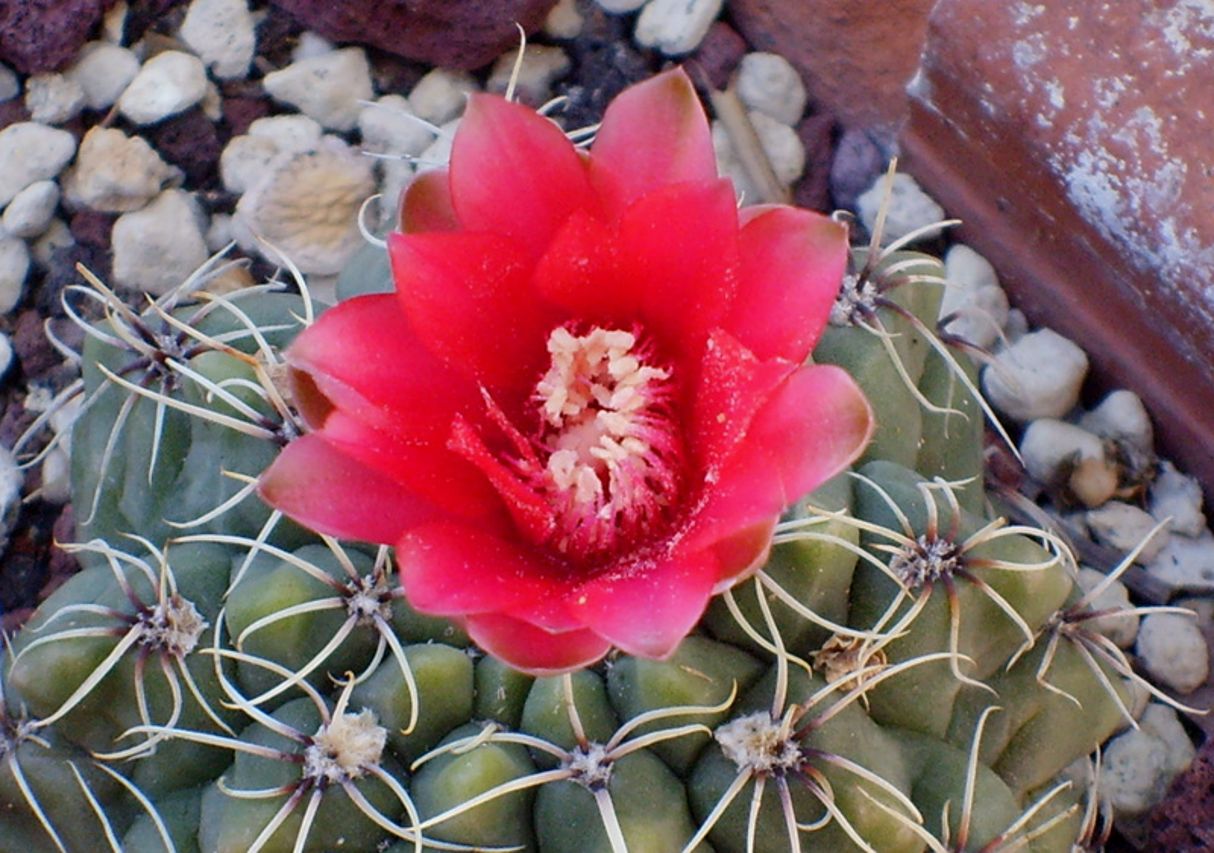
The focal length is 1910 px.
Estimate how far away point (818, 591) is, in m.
0.18
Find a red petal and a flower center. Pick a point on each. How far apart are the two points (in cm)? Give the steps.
Red petal: pixel (786, 451), depth ≈ 15.3 cm
Flower center: pixel (604, 440), depth ≈ 17.0 cm
Offset across the image ≈ 1.5 cm
Depth offset = 17.0 - 15.3 = 1.7 cm
Straight-line distance = √(offset across the image² + depth offset²) = √(1.5² + 1.7²) = 2.3 cm
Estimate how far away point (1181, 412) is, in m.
0.24
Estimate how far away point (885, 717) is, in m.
0.19
